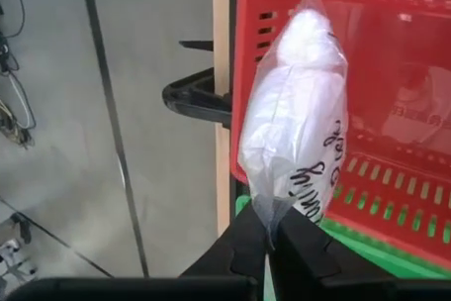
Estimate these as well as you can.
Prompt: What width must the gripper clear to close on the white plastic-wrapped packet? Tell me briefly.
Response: Roughly 3.7 cm.

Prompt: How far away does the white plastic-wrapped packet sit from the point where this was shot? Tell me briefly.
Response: Its depth is about 10.4 cm.

